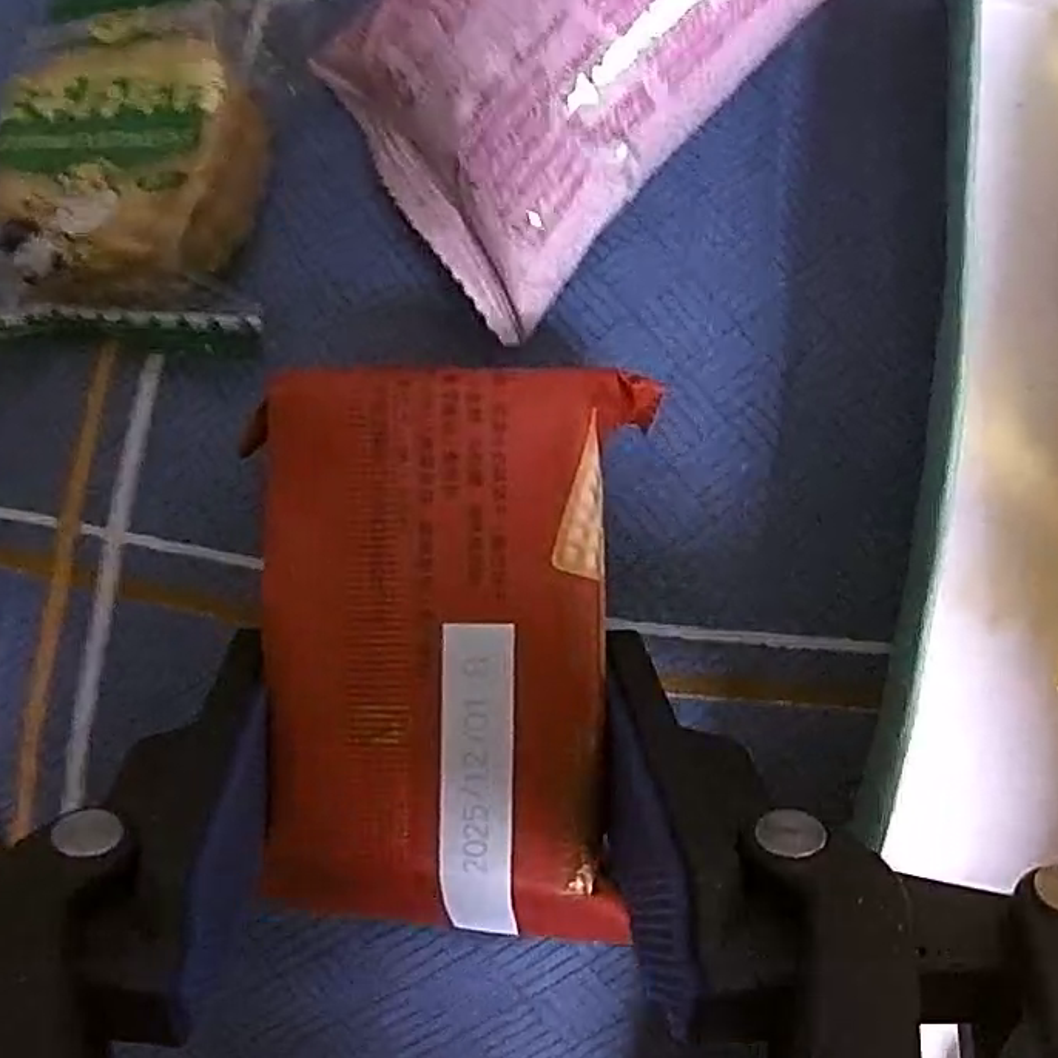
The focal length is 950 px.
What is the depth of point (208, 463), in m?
0.151
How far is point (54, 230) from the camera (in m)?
0.144
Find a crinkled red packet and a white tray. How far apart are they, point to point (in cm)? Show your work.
Crinkled red packet: at (429, 505), depth ≈ 10.8 cm
White tray: at (995, 776), depth ≈ 11.2 cm
Difference across the image ≈ 9.3 cm
Depth difference = 11.2 - 10.8 = 0.4 cm
Distance = √(difference across the image² + depth difference²) = √(9.3² + 0.4²) = 9.3 cm
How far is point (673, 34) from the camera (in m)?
0.118
